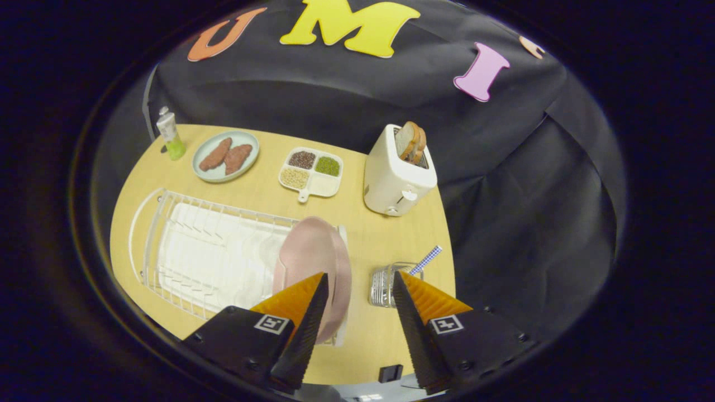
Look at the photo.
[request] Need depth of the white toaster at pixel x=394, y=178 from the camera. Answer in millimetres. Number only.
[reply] 369
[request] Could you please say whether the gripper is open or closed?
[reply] The gripper is open, with a gap between its two fingers.
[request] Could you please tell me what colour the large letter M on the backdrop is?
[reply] The letter M is yellow.
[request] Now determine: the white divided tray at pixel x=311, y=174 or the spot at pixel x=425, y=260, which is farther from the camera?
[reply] white divided tray
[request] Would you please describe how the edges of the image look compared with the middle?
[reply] The edges fade to black around a brighter, rounded central view.
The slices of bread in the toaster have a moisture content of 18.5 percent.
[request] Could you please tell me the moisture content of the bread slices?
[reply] 18.5 percent
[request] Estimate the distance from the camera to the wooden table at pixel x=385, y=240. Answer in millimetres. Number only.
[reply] 442
